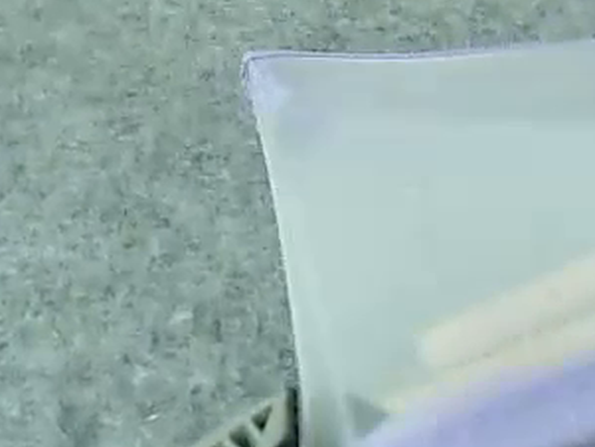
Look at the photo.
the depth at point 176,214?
26.9cm
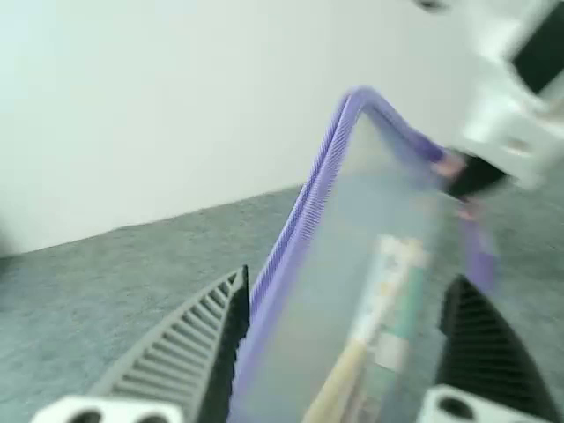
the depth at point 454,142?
61.1cm
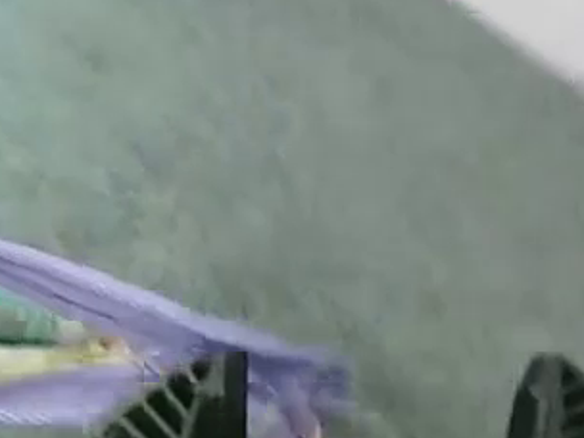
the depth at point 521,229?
44.7cm
